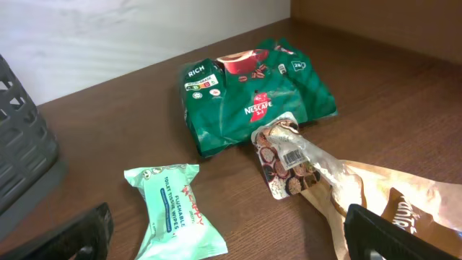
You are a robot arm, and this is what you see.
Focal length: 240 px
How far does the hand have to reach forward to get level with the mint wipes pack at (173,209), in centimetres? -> 9.3
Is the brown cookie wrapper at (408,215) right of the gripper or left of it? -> right
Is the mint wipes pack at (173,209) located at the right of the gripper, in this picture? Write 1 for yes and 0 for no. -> 0
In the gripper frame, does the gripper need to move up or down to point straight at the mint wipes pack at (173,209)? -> down
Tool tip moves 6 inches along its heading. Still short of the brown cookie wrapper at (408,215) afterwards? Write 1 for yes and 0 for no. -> 0
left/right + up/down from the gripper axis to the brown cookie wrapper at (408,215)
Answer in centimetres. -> right by 15.8, down by 8.3
